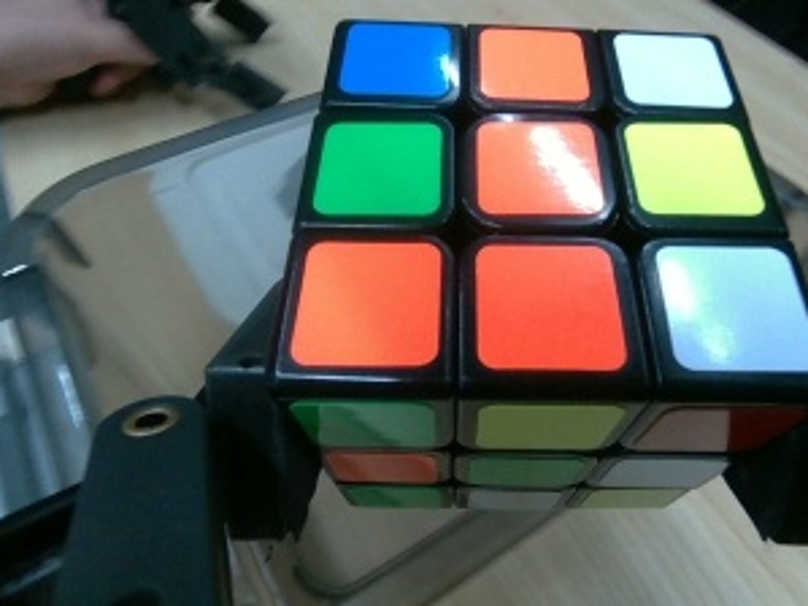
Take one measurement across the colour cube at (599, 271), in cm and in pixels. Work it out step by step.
True size ≈ 6.1 cm
Edges: (289, 259), (800, 280)
Size in the image = √((800 - 289)² + (280 - 259)²) = 511 px
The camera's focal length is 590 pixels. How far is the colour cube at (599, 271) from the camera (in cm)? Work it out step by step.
Depth = focal length · true size / size in the image = 590 · 6.1 / 511 = 7.0 cm
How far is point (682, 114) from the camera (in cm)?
8.2
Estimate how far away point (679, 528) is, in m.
0.258
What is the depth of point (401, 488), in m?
0.094
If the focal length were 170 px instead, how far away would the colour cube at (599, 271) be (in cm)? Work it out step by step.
Depth = focal length · true size / size in the image = 170 · 6.1 / 511 = 2.0 cm
